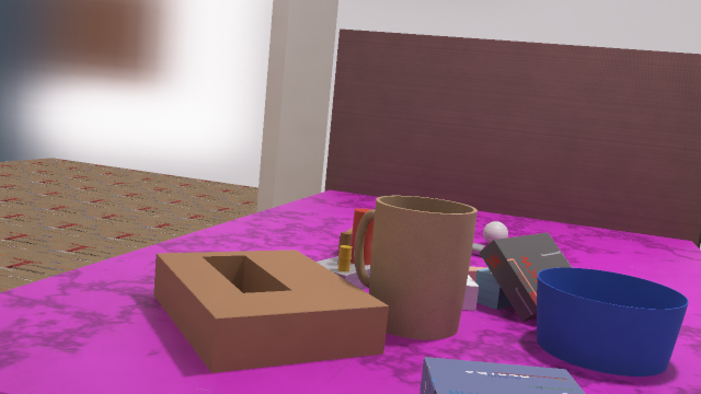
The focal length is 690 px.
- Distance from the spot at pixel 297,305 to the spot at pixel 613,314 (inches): 10.6
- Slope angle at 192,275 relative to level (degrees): 0
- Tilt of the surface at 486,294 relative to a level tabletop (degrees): 90
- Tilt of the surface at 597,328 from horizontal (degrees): 83
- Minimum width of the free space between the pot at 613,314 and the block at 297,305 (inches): 6.1
